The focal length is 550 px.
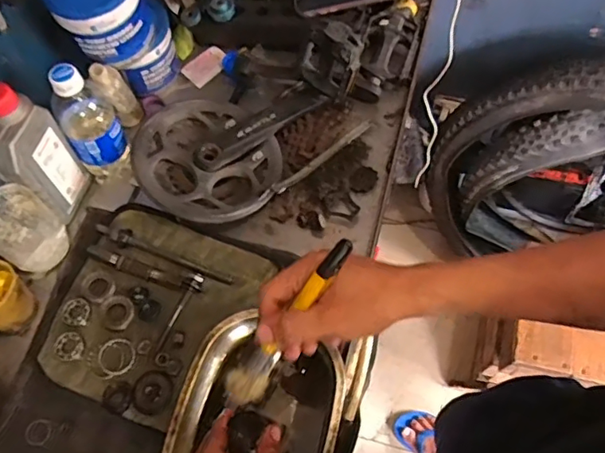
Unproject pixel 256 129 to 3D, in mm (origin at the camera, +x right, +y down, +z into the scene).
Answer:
(-57, -120, 676)

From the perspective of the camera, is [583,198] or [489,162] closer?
[489,162]

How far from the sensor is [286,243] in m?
0.652

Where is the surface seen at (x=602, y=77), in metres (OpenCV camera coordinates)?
(0.547, -0.272, 0.999)

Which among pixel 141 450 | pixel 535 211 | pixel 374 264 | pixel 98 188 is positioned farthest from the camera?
pixel 535 211

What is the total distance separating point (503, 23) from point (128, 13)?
0.835 metres

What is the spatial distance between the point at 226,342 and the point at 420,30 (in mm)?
499

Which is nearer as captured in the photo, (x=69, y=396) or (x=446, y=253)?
(x=69, y=396)

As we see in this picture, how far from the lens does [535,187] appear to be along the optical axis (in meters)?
1.451

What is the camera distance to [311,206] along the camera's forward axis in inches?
25.76

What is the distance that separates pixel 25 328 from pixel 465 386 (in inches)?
41.95

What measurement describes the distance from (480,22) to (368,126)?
2.000 ft

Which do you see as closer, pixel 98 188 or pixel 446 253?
pixel 98 188

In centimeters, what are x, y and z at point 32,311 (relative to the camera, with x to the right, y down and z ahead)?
(-30.7, 9.7, 62.1)

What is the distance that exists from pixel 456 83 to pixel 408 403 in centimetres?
79.6

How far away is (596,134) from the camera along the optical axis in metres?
1.084

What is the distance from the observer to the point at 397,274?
43.6 cm

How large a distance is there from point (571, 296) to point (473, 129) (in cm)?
81.1

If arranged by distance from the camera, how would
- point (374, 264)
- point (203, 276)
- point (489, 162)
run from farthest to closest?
point (489, 162)
point (203, 276)
point (374, 264)

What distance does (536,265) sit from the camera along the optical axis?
16.64 inches

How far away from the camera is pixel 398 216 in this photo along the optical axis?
5.176 feet

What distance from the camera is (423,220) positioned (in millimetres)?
1569

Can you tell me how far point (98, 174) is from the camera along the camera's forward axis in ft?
2.291
